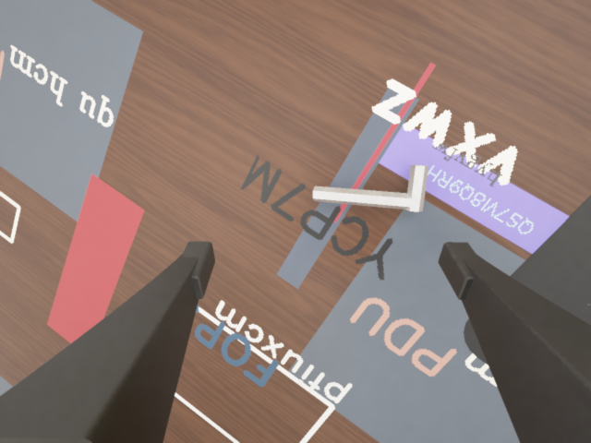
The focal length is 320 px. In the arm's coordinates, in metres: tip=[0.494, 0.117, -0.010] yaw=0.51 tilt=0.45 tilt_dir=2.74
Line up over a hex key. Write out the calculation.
Hex key: at (380, 197)
Going straight down, the gripper lands at: (346, 222)
Offset right in the image ≈ 0.015 m
Offset up in the image ≈ 0.014 m
Image right, in the arm's axes = (cos(yaw), sin(yaw)) = (cos(0.51), sin(0.51)) = (0.873, 0.488)
Image up, in the arm's axes = (-sin(yaw), cos(yaw)) = (-0.488, 0.873)
Move = offset right · image right + offset up · image up = 0.015 · (0.873, 0.488) + 0.014 · (-0.488, 0.873) = (0.006, 0.020) m
Goal = tip + move = (0.494, 0.117) + (0.006, 0.020) = (0.500, 0.137) m
Distance to move = √(0.006² + 0.020²) = 0.021 m
Lined up before moving (within 0.02 m)? 0.021 ≥ 0.02, so no
